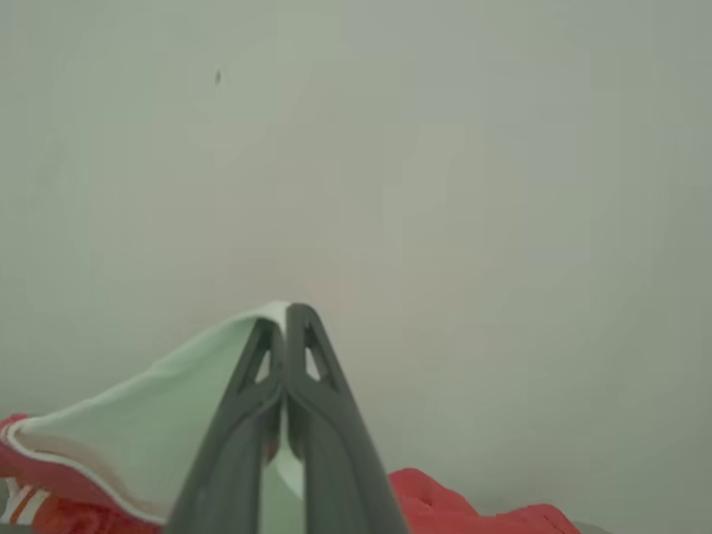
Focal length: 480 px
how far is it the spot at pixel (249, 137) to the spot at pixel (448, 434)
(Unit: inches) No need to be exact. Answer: Best guess: 17 inches.
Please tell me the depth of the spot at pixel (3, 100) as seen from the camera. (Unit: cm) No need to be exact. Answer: Its depth is about 29 centimeters.
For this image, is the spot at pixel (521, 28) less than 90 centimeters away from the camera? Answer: Yep
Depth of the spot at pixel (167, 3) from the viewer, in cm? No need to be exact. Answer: 32 centimeters, roughly.
